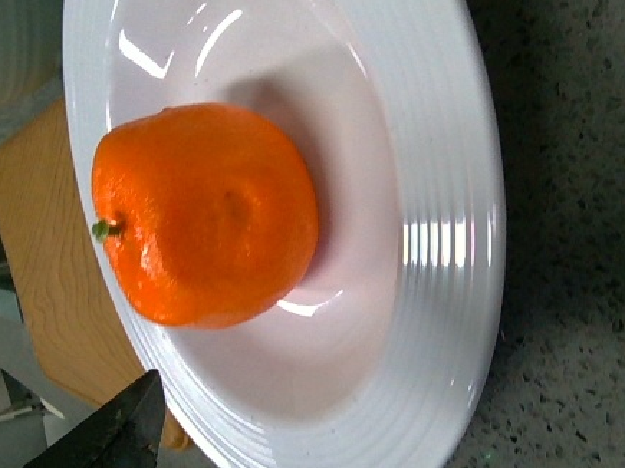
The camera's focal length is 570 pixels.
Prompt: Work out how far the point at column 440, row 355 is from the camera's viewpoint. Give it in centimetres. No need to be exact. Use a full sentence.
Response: The camera depth at the point at column 440, row 355 is 12 centimetres.

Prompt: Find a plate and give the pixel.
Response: column 454, row 251

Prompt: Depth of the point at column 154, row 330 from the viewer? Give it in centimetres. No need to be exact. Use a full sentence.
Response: The range from the camera to the point at column 154, row 330 is 24 centimetres.

